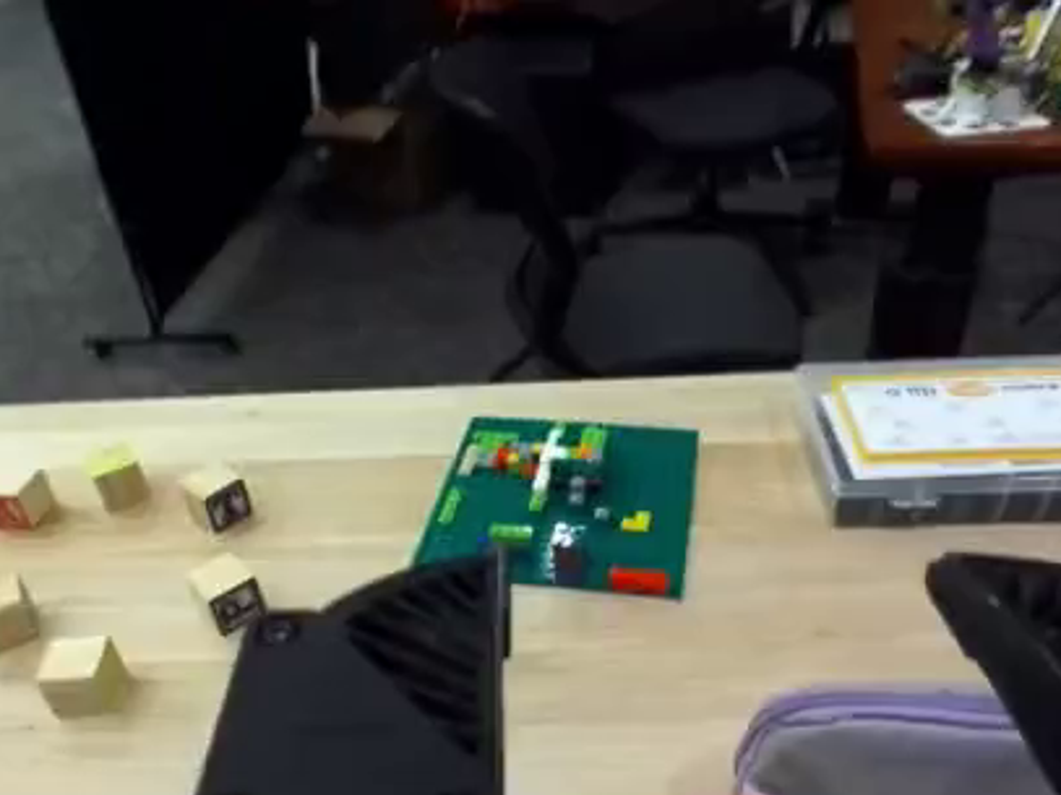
How far does the green board lie from the point of view of this shot, in cm? -> 59.9 cm
Can I get the width of the green board, in cm? -> 16.2 cm
